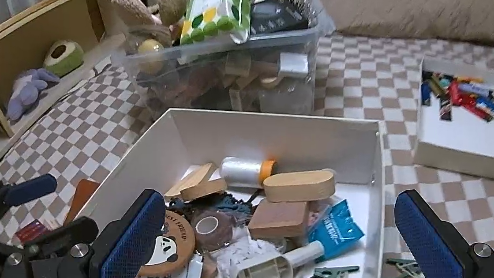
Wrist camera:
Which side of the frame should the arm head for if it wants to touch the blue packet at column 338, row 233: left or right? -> Right
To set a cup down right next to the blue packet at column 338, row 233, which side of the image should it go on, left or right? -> Right
